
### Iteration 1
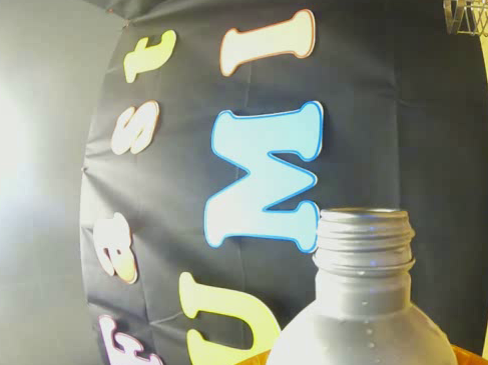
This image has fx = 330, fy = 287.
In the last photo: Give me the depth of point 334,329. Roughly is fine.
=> ~3 inches
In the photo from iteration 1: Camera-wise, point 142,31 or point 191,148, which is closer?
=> point 191,148

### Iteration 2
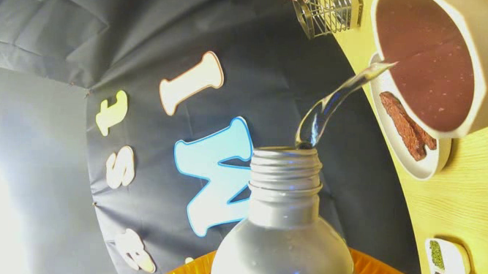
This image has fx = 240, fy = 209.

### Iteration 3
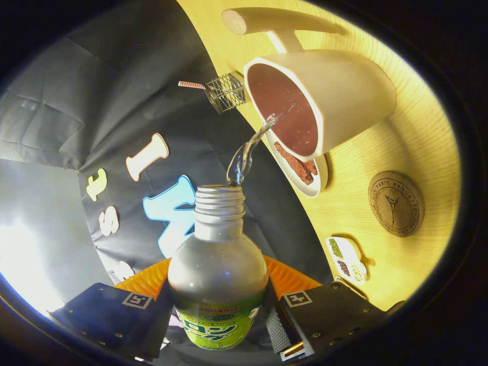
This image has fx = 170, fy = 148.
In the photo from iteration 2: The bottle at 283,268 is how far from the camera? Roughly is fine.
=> ~3 inches

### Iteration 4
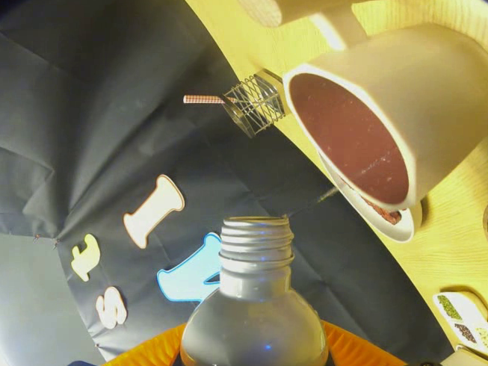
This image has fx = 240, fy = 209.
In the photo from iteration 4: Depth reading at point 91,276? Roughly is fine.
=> ~35 inches
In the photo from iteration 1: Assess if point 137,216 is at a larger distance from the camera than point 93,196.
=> no
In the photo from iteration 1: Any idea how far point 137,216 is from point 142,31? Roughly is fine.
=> ~33 inches
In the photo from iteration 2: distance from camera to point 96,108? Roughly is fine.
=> ~46 inches
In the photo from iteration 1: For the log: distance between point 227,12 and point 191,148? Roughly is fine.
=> ~20 inches
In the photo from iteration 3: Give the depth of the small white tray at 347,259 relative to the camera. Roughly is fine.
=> ~9 inches
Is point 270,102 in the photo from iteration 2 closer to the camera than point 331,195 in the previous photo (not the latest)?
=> no
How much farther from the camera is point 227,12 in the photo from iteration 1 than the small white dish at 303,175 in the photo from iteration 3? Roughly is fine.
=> 24 inches
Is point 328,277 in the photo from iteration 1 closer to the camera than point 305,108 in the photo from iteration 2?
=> yes
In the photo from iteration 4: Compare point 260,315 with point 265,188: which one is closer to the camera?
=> point 260,315
